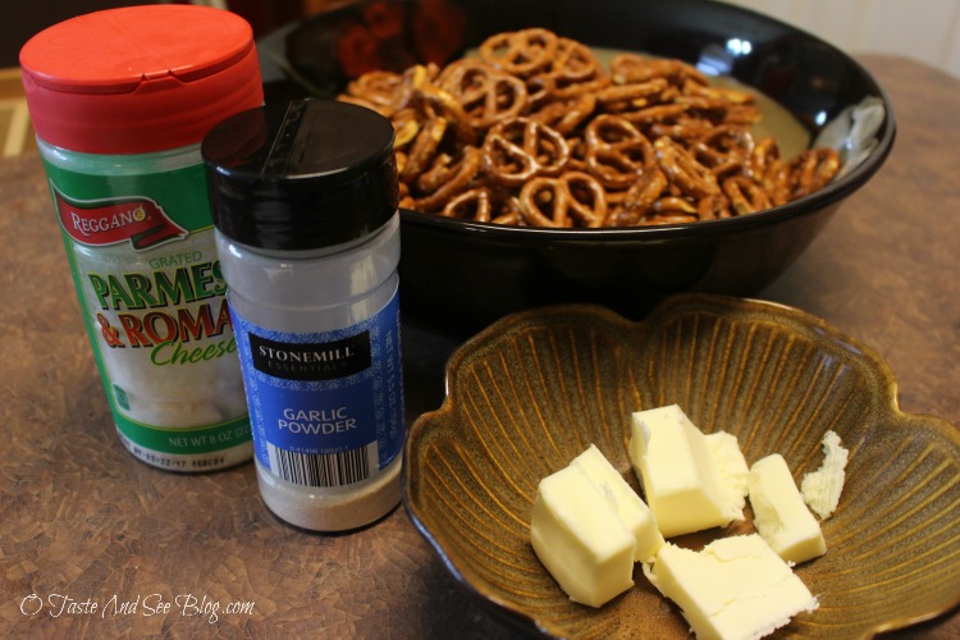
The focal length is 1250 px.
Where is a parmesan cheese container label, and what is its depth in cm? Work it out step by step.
Location: (156, 314)
Endpoints: (115, 176), (202, 470)
Size in pixels = √((202 − 115)² + (470 − 176)²) = 307 px
True size ≈ 9.1 cm
Distance = focal length × true size ÷ size in pixels = 1250 × 9.1 ÷ 307 = 37.1 cm
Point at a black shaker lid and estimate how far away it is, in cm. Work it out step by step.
Location: (301, 174)
Endpoints: (209, 179), (396, 169)
Size in pixels = √((396 − 209)² + (179 − 169)²) = 187 px
True size ≈ 4.9 cm
Distance = focal length × true size ÷ size in pixels = 1250 × 4.9 ÷ 187 = 32.8 cm
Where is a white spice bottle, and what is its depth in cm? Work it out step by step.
Location: (312, 304)
Endpoints: (297, 100), (339, 530)
Size in pixels = √((339 − 297)² + (530 − 100)²) = 432 px
True size ≈ 11.9 cm
Distance = focal length × true size ÷ size in pixels = 1250 × 11.9 ÷ 432 = 34.4 cm
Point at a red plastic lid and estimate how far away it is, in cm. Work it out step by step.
Location: (138, 77)
Endpoints: (26, 92), (259, 64)
Size in pixels = √((259 − 26)² + (92 − 64)²) = 235 px
True size ≈ 6.4 cm
Distance = focal length × true size ÷ size in pixels = 1250 × 6.4 ÷ 235 = 34.0 cm
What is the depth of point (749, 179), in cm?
47.7
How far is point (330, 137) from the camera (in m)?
0.334
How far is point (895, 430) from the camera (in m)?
0.382
